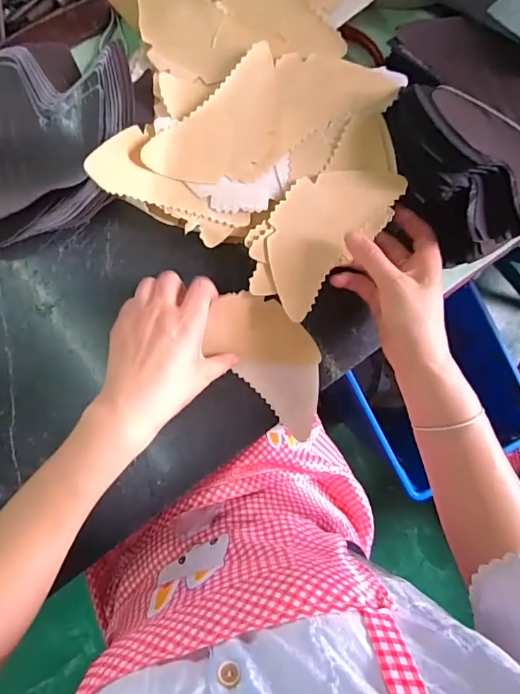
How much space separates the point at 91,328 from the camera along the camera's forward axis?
40.4 cm

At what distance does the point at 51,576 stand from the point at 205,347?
0.685 ft

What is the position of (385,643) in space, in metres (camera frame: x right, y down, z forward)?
(0.065, 0.154, 0.243)

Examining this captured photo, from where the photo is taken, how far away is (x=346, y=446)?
1.25 meters

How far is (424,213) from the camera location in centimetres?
43.0

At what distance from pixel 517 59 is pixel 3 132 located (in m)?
0.45

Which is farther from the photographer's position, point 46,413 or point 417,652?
point 46,413

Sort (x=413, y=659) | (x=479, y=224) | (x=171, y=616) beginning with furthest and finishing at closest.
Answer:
(x=479, y=224), (x=171, y=616), (x=413, y=659)

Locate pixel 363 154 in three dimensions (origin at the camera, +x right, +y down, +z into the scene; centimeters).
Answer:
(8.9, -16.7, 38.0)

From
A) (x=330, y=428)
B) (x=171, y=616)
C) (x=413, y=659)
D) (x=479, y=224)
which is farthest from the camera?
(x=330, y=428)

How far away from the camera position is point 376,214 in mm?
381

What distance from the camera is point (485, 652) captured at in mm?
237

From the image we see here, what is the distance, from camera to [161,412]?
32.4cm

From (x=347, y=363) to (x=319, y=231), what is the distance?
0.13 m

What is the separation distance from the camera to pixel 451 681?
227 mm

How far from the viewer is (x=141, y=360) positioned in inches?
12.68

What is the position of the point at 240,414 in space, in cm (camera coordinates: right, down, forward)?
(-1.9, 6.4, 42.5)

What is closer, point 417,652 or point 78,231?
point 417,652

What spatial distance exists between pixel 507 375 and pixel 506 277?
656 millimetres

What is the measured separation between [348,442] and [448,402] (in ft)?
3.02

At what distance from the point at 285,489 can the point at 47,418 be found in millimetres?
246

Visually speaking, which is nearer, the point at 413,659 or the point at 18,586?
the point at 413,659

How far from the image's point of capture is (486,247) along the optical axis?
1.256 ft
